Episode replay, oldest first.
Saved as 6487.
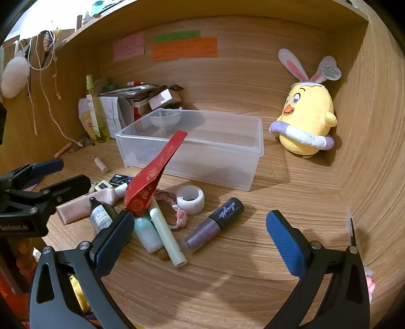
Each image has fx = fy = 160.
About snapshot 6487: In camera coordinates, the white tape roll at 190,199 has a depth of 219 millimeters.
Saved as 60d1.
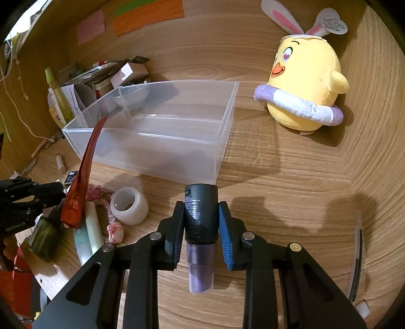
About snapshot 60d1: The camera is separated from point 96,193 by 176 millimeters.
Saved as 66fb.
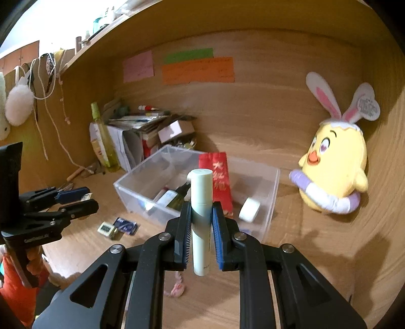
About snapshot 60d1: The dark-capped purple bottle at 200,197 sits 102 millimeters from the camera.
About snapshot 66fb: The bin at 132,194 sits 235 millimeters from the camera.
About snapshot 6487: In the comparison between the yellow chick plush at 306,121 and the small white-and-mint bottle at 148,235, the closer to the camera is the small white-and-mint bottle.
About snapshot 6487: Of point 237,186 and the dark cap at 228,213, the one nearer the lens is the dark cap at 228,213.
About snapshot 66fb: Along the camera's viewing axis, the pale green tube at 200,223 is 109 millimeters out.
